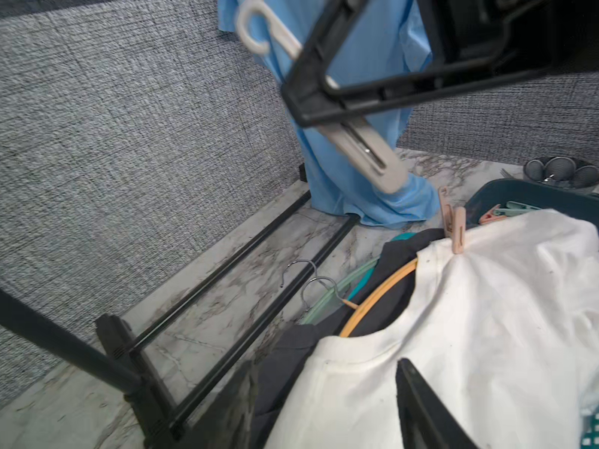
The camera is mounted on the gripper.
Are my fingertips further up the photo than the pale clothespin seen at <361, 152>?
No.

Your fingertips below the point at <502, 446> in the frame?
No.

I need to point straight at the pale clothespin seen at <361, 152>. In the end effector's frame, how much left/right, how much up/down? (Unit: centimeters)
Right: 1.5 centimeters, then up: 7.0 centimeters.

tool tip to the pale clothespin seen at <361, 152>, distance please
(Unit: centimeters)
7.9 centimeters.

